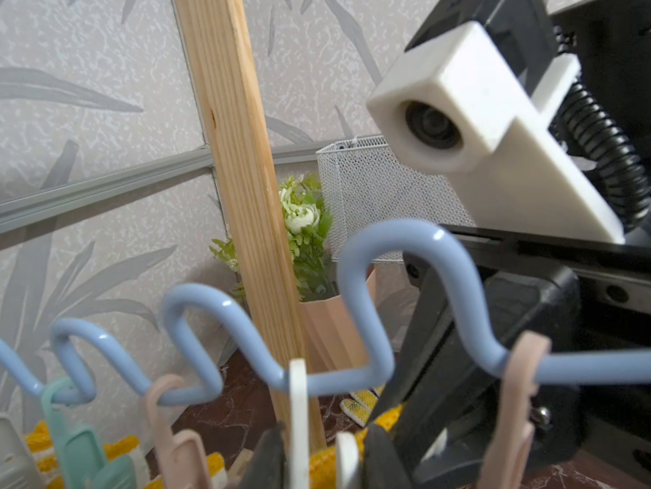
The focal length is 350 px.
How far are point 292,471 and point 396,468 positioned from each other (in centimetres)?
2.3

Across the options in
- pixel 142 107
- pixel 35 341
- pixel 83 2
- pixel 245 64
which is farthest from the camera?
pixel 142 107

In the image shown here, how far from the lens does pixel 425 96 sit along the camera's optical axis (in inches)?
3.63

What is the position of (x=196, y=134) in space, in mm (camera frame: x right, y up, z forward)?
(-256, 203, 702)

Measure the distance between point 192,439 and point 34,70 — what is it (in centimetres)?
53.5

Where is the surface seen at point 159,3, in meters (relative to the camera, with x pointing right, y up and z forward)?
(-0.291, 0.395, 0.620)

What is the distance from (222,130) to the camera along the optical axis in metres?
0.272

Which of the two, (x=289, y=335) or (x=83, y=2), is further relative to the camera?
(x=83, y=2)

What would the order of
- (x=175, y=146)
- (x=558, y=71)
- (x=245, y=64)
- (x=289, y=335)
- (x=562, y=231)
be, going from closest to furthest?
(x=558, y=71) → (x=562, y=231) → (x=245, y=64) → (x=289, y=335) → (x=175, y=146)

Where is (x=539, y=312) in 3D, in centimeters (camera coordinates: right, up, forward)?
(6.4, -1.9, 10.5)

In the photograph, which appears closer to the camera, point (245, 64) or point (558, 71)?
point (558, 71)

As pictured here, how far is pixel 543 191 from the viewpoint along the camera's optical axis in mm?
113

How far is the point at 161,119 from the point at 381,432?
2.198 feet

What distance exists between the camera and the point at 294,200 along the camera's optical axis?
1.737 ft

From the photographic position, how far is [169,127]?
0.646 m

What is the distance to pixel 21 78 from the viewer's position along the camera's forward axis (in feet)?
1.429

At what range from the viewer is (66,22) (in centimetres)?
48.2

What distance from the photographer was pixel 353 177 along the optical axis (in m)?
0.653

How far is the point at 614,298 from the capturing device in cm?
11.1

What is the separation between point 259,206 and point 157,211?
0.419 meters

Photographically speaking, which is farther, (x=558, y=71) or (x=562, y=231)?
(x=562, y=231)

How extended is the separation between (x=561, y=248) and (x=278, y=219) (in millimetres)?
203

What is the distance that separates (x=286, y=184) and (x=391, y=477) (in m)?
0.481
